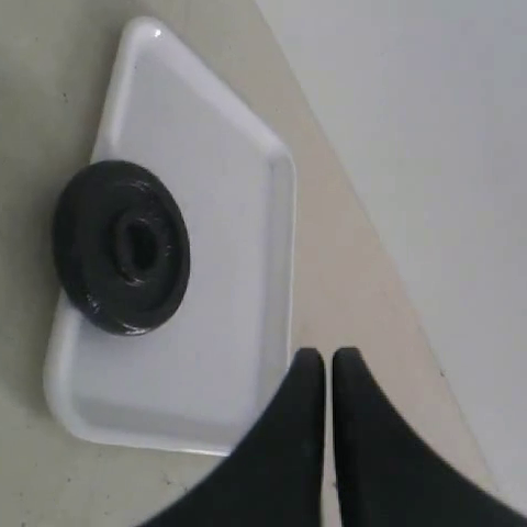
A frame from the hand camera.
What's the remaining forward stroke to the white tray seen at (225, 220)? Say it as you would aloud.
two hundred eighty millimetres
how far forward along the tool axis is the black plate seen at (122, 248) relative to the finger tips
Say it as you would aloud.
one hundred fifty-five millimetres
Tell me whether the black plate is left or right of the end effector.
left
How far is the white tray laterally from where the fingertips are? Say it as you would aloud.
left by seventy-seven millimetres
